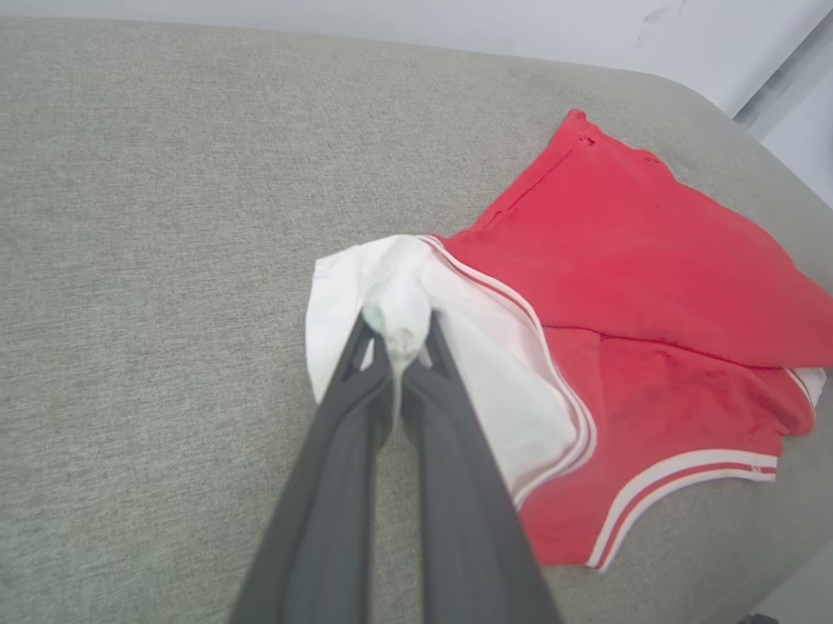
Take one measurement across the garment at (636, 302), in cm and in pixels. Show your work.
Real span ≈ 25.6 cm
Edges: (540, 154), (753, 480)
Span in the image = √((753 - 540)² + (480 - 154)²) = 389 px
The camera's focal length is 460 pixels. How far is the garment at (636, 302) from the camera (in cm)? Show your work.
Depth = focal length · real span / span in the image = 460 · 25.6 / 389 = 30.3 cm
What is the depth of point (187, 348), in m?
0.20
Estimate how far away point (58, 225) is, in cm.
21.2
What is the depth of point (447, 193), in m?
0.30
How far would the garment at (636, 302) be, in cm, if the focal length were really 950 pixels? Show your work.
Depth = focal length · real span / span in the image = 950 · 25.6 / 389 = 62.5 cm
